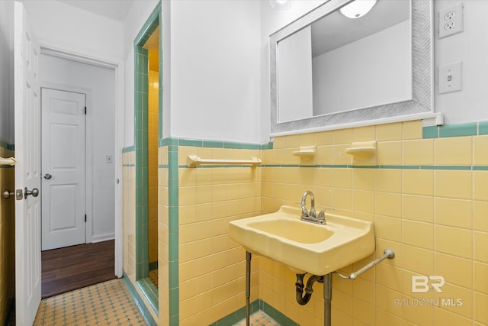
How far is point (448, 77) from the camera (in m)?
0.904
